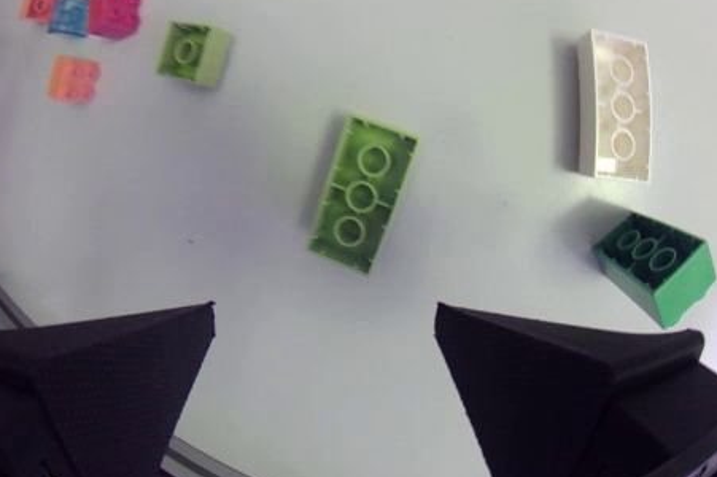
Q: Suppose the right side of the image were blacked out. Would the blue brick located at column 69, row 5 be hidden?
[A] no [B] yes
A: [A] no
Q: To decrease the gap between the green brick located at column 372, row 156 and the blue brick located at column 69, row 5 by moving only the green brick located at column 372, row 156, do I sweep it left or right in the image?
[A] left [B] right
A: [A] left
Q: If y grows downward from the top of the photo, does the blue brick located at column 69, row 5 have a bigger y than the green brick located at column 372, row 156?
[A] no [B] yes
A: [A] no
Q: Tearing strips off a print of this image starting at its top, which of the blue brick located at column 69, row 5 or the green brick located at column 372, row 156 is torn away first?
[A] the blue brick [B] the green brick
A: [A] the blue brick
